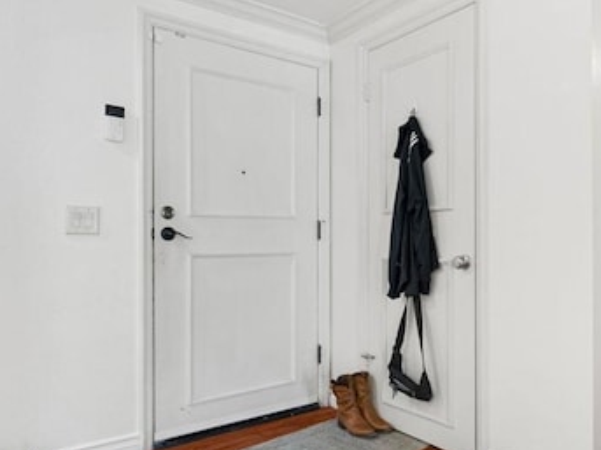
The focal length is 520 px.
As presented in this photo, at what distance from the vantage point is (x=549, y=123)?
73.0 inches

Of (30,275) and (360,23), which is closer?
(30,275)

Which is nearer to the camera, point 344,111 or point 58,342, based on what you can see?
point 58,342

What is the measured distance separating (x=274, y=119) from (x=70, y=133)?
1.00 meters

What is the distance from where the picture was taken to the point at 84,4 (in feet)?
8.47

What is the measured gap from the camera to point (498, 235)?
2.06 m

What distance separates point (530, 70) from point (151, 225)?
1.85m

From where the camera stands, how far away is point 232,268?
2.91 metres

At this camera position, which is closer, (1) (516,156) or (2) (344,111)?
(1) (516,156)

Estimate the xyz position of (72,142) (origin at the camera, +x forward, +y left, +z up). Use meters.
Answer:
(2.53, 0.96, 0.36)

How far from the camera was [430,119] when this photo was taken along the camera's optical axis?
2.48m

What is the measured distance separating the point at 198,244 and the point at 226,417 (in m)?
0.93

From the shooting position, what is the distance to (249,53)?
2.98 metres

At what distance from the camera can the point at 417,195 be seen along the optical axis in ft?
8.02

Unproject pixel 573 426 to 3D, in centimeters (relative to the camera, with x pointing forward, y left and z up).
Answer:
(175, -100, -74)

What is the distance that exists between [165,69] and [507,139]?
5.54 ft

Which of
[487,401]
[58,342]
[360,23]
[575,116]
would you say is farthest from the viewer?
[360,23]

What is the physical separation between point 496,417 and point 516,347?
1.06ft

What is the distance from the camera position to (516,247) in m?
1.98

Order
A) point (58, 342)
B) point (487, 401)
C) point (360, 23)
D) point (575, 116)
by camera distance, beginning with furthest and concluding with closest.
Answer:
point (360, 23) > point (58, 342) > point (487, 401) > point (575, 116)

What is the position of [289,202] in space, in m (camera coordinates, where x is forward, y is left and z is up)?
(3.08, 0.04, 0.13)

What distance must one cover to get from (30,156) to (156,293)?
0.79m

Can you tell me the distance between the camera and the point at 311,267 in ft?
10.4
